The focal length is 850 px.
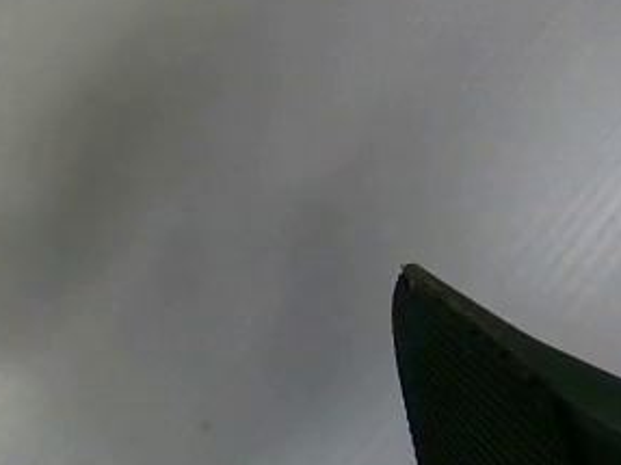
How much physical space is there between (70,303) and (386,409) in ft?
0.342

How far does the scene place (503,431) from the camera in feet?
0.333

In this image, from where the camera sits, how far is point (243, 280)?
26.4 centimetres

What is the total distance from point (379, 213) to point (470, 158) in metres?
0.035

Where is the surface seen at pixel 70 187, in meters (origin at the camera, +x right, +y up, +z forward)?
(-0.072, 0.014, 0.249)

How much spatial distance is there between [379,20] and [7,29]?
0.116 metres

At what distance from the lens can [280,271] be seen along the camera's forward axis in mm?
267

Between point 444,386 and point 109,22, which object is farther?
point 109,22

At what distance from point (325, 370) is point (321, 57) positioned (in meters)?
0.098

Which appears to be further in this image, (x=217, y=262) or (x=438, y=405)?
(x=217, y=262)

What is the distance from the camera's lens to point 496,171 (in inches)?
11.20

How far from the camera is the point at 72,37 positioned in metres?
0.248

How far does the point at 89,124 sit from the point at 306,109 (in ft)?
0.221

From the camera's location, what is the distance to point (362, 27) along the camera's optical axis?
27.2 centimetres

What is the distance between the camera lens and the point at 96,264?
252 millimetres

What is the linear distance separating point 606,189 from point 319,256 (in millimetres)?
99

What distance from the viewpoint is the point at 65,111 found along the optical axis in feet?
0.814

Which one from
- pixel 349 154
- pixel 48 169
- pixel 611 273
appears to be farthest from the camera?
pixel 611 273

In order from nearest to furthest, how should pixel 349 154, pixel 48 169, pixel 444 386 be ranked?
1. pixel 444 386
2. pixel 48 169
3. pixel 349 154

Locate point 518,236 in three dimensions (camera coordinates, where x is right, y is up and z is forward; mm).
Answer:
(66, -1, 287)

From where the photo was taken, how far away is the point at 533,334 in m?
0.289

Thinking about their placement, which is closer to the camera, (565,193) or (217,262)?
(217,262)

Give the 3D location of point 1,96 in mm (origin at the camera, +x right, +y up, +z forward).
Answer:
(-92, 41, 243)
